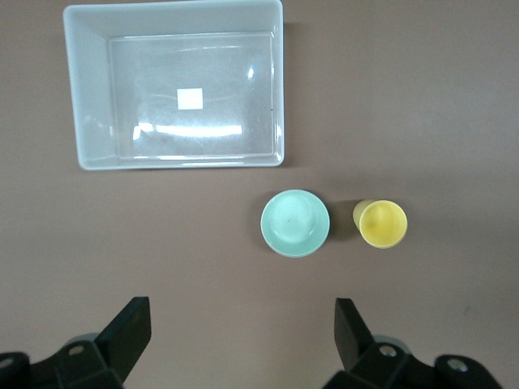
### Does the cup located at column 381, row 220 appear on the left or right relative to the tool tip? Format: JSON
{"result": "right"}

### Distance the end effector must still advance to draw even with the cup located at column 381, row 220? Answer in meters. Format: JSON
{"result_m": 0.391}

